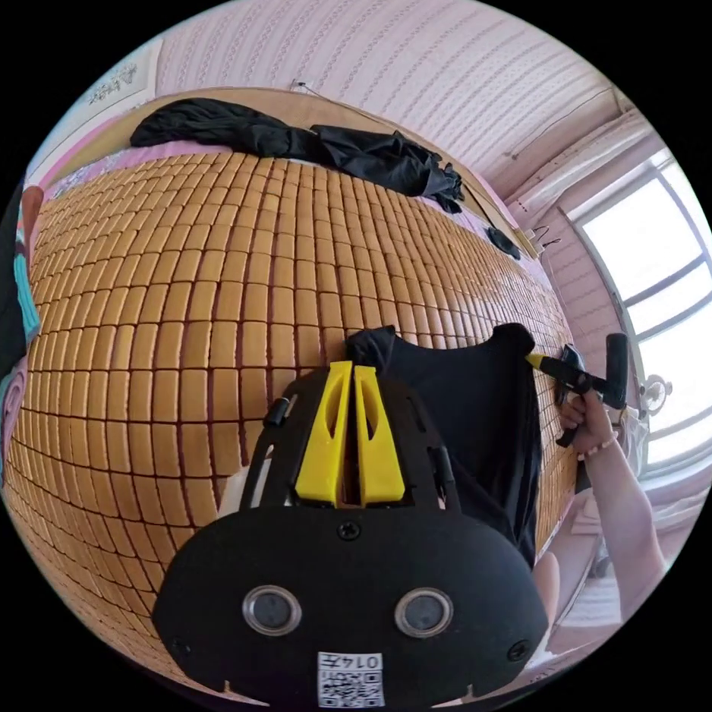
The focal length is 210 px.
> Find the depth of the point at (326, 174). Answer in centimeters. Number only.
30.4
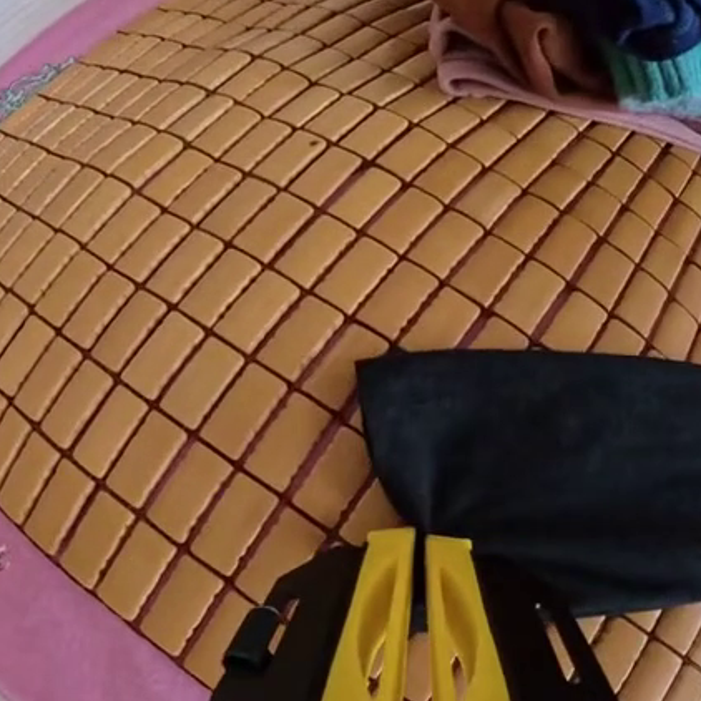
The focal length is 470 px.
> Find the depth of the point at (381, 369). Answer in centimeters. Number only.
19.6
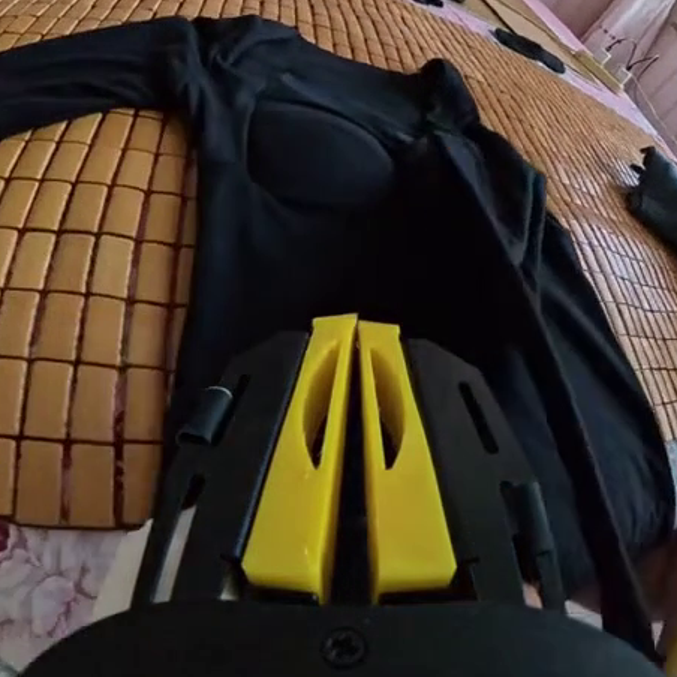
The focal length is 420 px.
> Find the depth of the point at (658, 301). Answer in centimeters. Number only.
47.5
